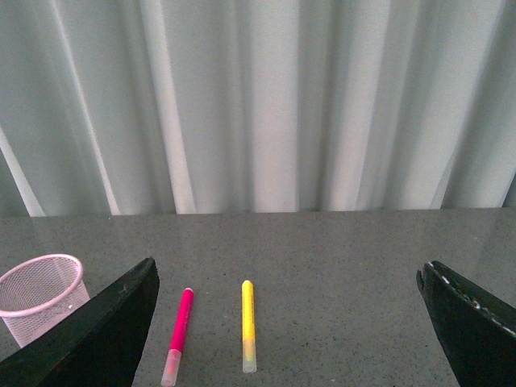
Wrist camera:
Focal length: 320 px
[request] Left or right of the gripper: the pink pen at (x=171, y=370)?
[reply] left
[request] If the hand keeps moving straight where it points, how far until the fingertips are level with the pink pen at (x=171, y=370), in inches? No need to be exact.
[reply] 5
